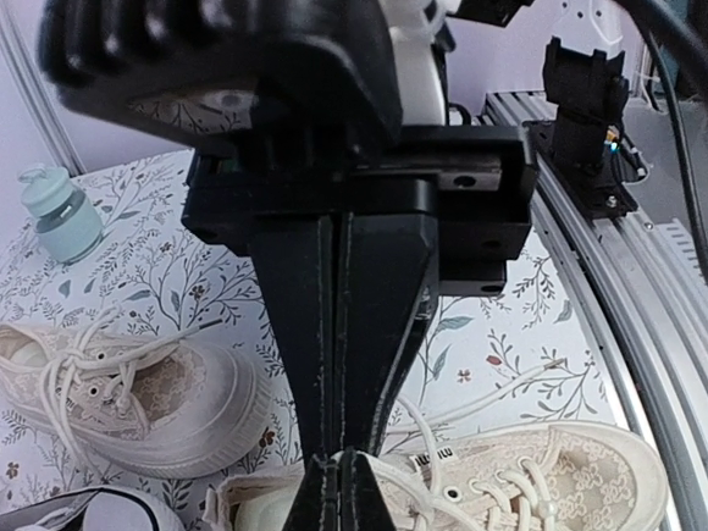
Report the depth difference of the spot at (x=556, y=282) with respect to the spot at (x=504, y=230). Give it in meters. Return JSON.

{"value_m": 0.21}

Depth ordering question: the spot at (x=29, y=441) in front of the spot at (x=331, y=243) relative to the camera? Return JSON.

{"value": false}

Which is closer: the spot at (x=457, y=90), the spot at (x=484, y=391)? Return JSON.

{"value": "spot at (x=484, y=391)"}

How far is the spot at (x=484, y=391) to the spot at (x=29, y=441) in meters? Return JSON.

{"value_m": 0.37}

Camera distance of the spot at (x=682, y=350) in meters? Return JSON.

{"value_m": 0.25}

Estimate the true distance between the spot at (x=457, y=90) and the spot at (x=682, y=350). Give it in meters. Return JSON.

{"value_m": 0.49}

